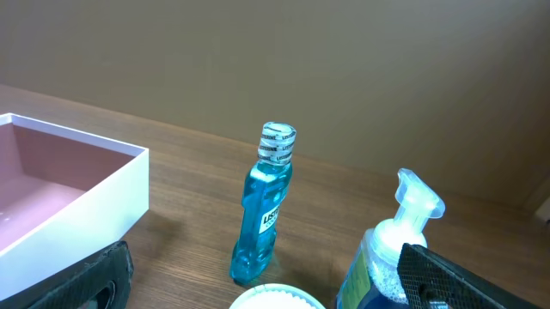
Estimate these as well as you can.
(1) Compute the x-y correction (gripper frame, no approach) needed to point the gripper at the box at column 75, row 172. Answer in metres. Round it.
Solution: 0.27 m to the left, then 0.11 m down
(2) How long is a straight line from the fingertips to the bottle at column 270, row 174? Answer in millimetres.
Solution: 157 mm
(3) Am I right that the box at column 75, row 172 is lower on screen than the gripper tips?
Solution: no
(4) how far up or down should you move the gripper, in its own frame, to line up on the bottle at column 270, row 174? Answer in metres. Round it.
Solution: 0.05 m down
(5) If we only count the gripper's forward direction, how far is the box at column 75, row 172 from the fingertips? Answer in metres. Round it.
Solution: 0.25 m
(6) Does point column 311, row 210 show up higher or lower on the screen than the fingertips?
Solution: higher
